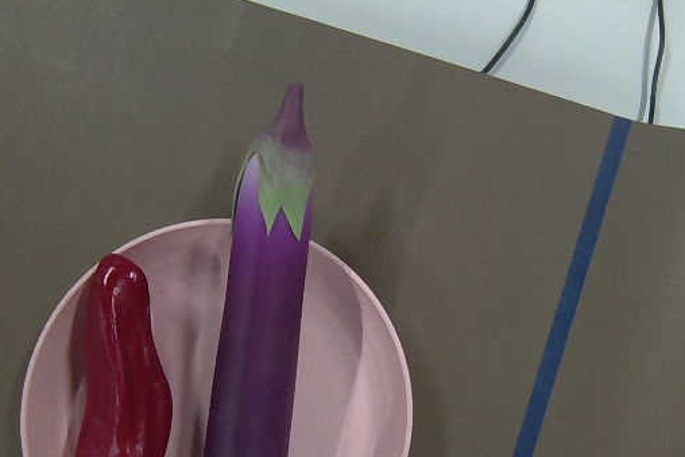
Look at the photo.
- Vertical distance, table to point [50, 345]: 2.7 centimetres
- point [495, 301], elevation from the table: 0.0 centimetres
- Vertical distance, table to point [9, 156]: 0.0 centimetres
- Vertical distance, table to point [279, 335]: 5.1 centimetres
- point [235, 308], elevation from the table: 5.4 centimetres
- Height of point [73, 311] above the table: 2.5 centimetres
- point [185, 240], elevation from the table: 2.1 centimetres
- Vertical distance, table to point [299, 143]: 6.6 centimetres
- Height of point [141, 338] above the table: 3.7 centimetres
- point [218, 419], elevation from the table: 4.4 centimetres
